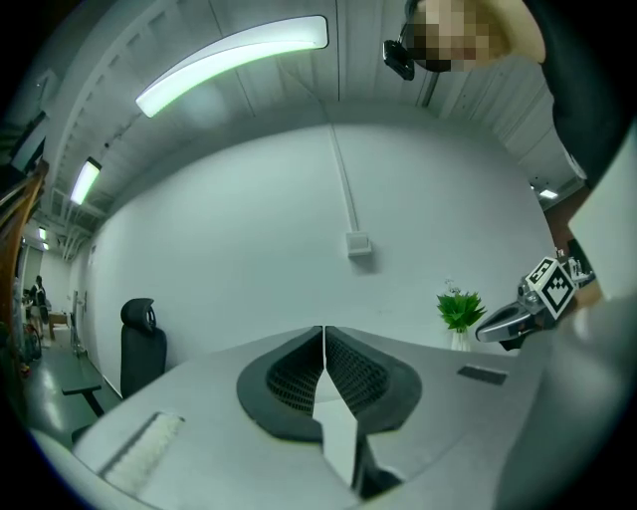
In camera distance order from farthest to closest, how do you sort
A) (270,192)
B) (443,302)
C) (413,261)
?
1. (270,192)
2. (413,261)
3. (443,302)

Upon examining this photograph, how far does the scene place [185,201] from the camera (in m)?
0.74

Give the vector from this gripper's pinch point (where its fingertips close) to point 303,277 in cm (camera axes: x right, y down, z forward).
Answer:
(-7.6, 3.5, 45.7)

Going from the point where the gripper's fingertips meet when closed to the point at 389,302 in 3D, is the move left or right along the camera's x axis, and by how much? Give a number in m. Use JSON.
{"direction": "right", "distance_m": 0.249}

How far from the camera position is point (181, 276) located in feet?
2.01

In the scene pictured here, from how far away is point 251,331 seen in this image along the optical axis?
0.53 meters

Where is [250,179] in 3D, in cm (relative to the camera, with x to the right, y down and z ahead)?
(-37.8, -40.1, 71.4)

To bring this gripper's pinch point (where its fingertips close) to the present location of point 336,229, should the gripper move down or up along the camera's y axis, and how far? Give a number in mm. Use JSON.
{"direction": "up", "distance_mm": 155}

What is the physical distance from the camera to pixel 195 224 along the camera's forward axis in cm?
68.0

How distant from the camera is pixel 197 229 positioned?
26.39 inches

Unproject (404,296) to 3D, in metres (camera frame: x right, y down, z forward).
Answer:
(0.318, 0.160, 0.518)

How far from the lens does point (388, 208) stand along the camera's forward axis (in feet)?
2.00

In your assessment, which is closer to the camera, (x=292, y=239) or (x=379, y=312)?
(x=379, y=312)

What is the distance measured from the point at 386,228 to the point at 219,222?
788 mm

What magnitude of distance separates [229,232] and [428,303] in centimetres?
91.6

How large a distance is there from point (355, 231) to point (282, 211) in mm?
333

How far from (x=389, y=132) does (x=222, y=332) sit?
140.3cm

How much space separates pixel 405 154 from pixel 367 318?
86.5 cm

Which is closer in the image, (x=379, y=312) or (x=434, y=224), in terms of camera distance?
(x=379, y=312)

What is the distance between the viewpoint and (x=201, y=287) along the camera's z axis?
0.59m

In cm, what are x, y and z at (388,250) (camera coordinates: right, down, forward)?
(26.9, -1.6, 56.6)

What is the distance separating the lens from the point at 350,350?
7.7 cm

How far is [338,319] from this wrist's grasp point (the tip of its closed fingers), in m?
0.45

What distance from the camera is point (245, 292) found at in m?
0.57

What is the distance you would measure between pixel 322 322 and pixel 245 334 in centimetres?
32.1

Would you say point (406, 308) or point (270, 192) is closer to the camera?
point (406, 308)

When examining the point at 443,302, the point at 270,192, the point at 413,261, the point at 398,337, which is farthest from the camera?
the point at 270,192
